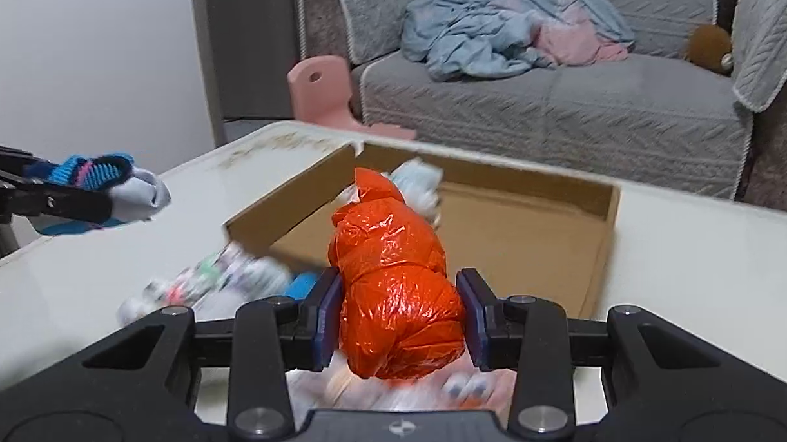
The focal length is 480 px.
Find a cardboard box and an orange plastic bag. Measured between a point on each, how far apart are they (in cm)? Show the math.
Cardboard box: at (537, 234), depth ≈ 46.3 cm
Orange plastic bag: at (401, 325), depth ≈ 11.4 cm
Gap across the image ≈ 13.9 cm
Depth gap = 46.3 − 11.4 = 34.9 cm
Distance = √(gap across the image² + depth gap²) = √(13.9² + 34.9²) = 37.6 cm
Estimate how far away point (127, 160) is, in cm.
26.0
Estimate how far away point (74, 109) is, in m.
1.19
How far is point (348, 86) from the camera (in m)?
1.49
